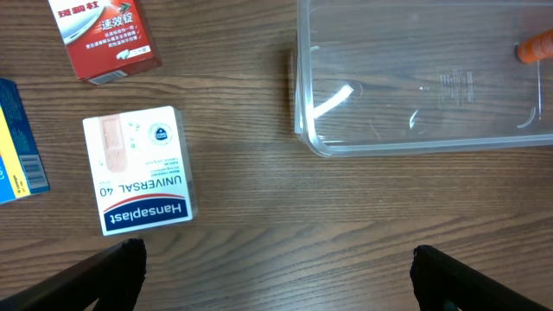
Which side is the container at (416, 85) on compared to the red box at (102, 25) in the image, right or left?
right
Is the container at (416, 85) sitting left or right of the white Hansaplast box at (135, 139) in the photo?
right
Which vertical direction in the frame gets the container at (416, 85) over to the red box at (102, 25)?
up
Judging by the image, which way, down or up, should the container at (416, 85) go to reach the white Hansaplast box at (135, 139)?
down
Is 100 mm forward too short, in the sense that the gripper's fingertips would stop short of the red box at (102, 25)? Reply YES or NO.
YES
Say the robot moves its gripper 400 mm forward in the direction it's pointing. Would the fingertips end up short of where they'd be level with the white Hansaplast box at (135, 139)? Reply YES or NO.
NO
